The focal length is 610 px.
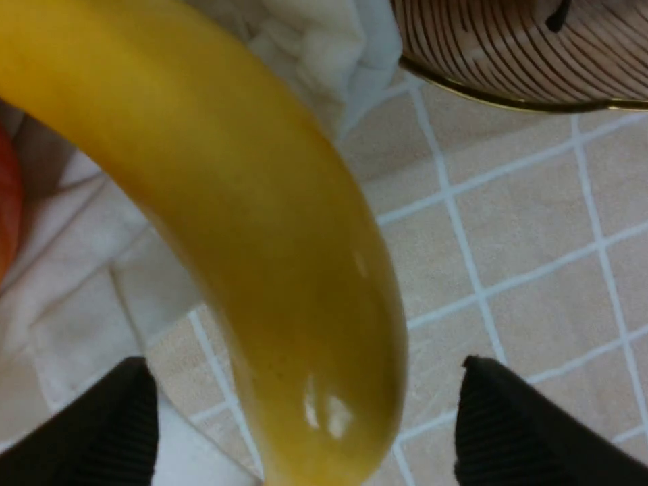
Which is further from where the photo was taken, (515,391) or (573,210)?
(573,210)

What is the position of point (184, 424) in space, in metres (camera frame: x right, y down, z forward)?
(-0.048, 0.062, 0.207)

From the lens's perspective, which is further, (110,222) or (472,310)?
(472,310)

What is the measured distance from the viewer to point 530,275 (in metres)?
0.22

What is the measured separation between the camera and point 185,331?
0.658 ft

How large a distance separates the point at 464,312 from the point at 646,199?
7.6 cm

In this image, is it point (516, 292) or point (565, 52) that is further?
point (516, 292)

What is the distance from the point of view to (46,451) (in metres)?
0.08

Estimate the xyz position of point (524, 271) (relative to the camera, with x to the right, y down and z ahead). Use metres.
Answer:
(0.071, 0.010, 0.220)

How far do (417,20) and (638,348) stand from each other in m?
0.15

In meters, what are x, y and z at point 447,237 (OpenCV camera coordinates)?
(0.042, -0.002, 0.212)

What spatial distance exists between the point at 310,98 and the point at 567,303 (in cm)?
13.6

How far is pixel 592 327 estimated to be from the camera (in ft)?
0.75

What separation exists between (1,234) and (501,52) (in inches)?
5.79

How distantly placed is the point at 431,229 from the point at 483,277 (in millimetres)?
26

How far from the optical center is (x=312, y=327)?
11.4 centimetres

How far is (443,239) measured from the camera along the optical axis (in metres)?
0.21

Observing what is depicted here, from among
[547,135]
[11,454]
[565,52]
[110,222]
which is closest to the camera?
[11,454]

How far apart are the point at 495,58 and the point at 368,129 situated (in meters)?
0.04

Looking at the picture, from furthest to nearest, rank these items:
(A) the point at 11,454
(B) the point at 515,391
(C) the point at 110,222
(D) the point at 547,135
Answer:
(D) the point at 547,135 > (C) the point at 110,222 > (B) the point at 515,391 > (A) the point at 11,454

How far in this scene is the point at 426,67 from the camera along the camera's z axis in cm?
17.4

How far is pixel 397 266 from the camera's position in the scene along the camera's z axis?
21.1cm

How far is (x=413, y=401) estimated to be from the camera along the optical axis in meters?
0.22
